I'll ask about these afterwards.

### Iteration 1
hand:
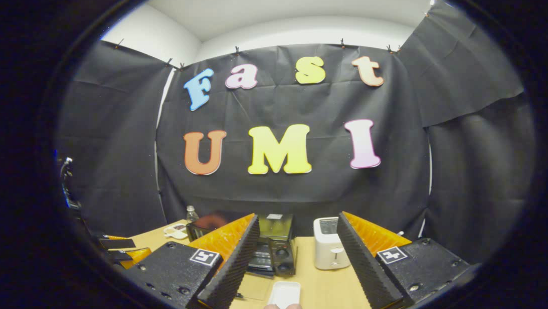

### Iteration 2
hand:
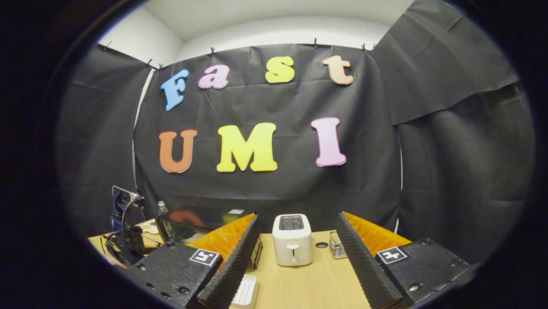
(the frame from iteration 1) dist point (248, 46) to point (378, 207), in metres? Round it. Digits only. 1.69
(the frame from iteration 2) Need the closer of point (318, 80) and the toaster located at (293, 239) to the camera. toaster located at (293, 239)
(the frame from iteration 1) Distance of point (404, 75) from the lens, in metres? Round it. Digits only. 0.70
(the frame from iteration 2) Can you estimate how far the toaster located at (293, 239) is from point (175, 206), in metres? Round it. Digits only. 0.87
